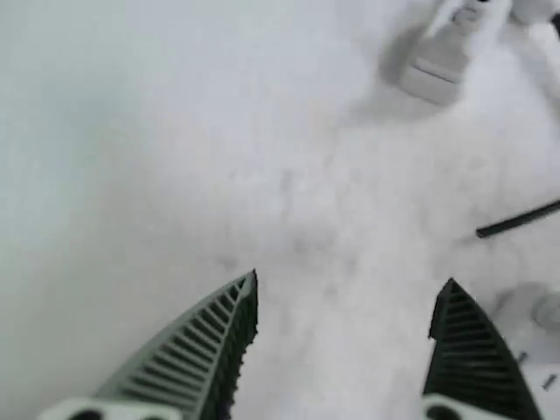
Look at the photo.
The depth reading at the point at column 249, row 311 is 0.117 m.
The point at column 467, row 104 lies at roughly 0.194 m from the camera.
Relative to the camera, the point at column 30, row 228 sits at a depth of 0.215 m.
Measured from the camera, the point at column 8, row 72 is 0.241 m away.
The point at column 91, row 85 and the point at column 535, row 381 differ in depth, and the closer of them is the point at column 535, row 381.
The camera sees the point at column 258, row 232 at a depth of 0.195 m.
